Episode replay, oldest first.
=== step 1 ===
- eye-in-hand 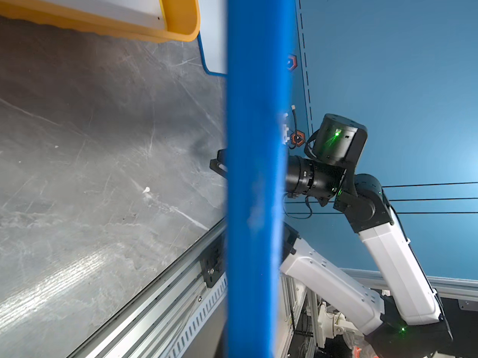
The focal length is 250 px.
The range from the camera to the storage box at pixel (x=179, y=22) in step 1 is 39.3 cm.
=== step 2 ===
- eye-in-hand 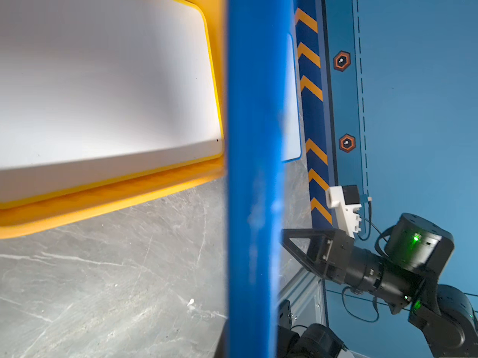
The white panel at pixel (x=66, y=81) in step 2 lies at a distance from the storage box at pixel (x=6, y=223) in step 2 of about 14.0 cm.
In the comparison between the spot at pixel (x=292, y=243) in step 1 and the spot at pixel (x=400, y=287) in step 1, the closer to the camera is the spot at pixel (x=400, y=287) in step 1.
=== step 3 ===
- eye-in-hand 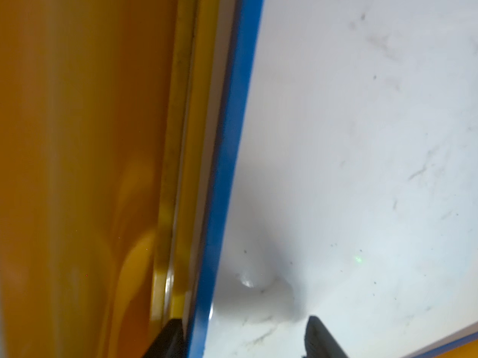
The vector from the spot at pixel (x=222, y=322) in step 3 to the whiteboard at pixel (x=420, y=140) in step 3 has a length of 10.3 cm.
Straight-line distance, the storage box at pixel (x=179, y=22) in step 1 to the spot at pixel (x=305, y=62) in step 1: 39.9 cm.
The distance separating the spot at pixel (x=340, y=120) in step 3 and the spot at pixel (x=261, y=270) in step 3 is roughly 6.1 cm.
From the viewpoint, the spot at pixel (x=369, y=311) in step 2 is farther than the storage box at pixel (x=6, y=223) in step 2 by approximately 52.7 cm.
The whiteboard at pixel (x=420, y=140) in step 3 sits 9.3 cm from the camera.
